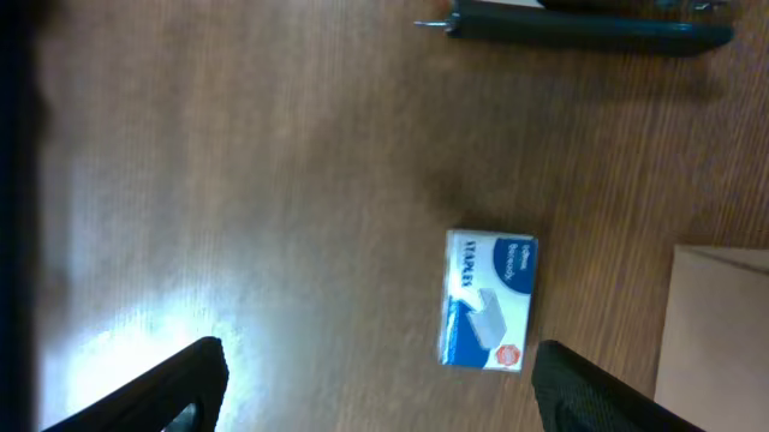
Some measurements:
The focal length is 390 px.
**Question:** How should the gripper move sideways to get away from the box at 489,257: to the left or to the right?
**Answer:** left

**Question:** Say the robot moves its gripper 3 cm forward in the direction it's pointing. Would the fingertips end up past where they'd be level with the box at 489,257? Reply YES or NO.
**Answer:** NO

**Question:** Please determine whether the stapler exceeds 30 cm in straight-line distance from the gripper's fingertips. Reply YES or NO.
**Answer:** NO

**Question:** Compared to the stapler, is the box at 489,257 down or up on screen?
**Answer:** down

